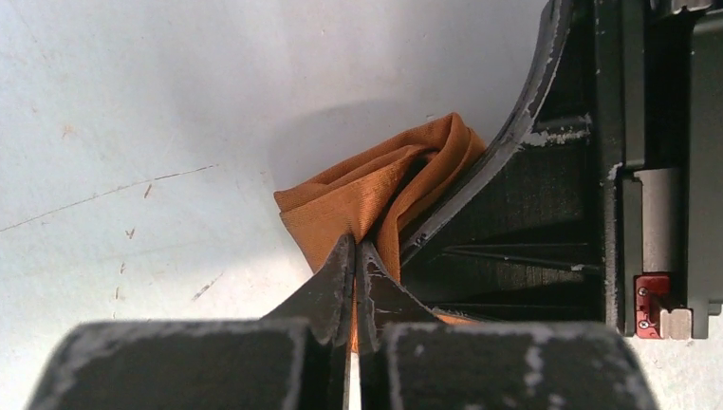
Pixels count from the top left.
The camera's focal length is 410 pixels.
the surface at (x=66, y=159) distance from lens (centimetres): 16.1
the surface at (x=300, y=221) depth value (centimetres): 15.4
deeper object, the surface at (x=499, y=18) vs the surface at (x=673, y=344): surface at (x=673, y=344)
estimated depth of the surface at (x=448, y=95) (centimetres): 17.4
